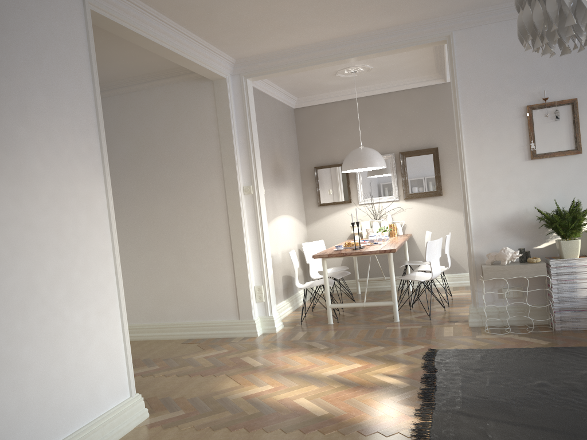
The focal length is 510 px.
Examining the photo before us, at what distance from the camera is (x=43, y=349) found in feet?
8.44

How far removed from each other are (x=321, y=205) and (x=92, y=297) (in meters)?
4.56

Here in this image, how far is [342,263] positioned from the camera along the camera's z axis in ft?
23.5

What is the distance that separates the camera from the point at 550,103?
14.2 feet

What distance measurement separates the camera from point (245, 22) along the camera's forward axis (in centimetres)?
411

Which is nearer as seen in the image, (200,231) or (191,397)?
(191,397)

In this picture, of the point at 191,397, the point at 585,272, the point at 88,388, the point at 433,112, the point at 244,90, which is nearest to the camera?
the point at 88,388

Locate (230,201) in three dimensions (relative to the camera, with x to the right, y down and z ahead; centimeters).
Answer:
(-64, -27, 514)

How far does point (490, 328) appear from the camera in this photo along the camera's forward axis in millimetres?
4438

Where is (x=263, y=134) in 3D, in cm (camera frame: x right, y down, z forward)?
(-35, -109, 595)

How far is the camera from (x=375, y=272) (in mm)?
7035

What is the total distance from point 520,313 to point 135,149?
4.15 meters

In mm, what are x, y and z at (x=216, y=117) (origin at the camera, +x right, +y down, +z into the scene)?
(-781, -1117, 5147)

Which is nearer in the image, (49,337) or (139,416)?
(49,337)

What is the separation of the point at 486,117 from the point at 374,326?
7.29ft

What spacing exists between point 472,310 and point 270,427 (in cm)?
249

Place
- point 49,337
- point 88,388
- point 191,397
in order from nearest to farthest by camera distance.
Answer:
point 49,337 → point 88,388 → point 191,397

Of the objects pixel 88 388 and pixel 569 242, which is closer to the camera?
pixel 88 388

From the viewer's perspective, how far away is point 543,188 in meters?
4.41

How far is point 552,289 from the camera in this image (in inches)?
166

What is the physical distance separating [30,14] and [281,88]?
13.1ft

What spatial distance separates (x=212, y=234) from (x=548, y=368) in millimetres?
3260

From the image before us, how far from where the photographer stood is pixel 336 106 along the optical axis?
705 cm
